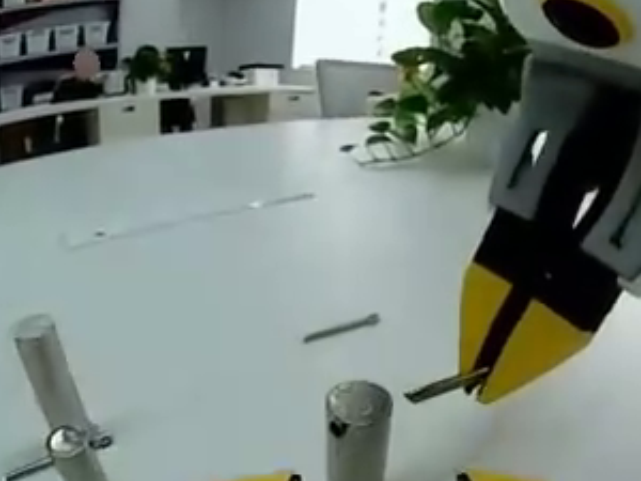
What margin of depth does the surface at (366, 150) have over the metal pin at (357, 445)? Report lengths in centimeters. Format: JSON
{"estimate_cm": 71.8}

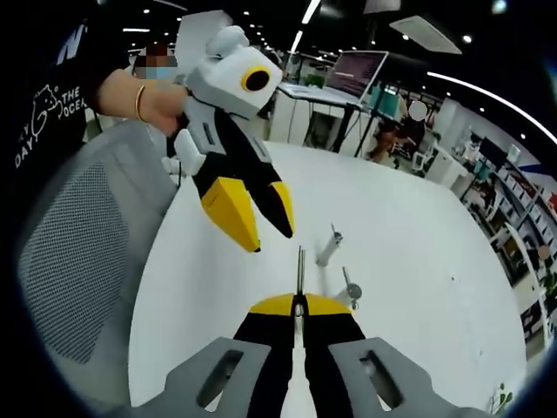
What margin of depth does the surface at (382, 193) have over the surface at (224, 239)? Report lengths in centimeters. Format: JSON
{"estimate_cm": 20.7}

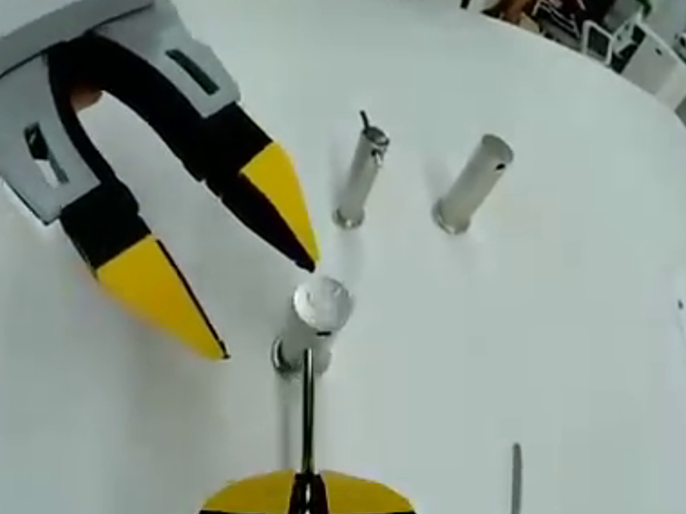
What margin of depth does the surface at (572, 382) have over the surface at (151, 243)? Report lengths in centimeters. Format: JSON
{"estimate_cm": 9.4}

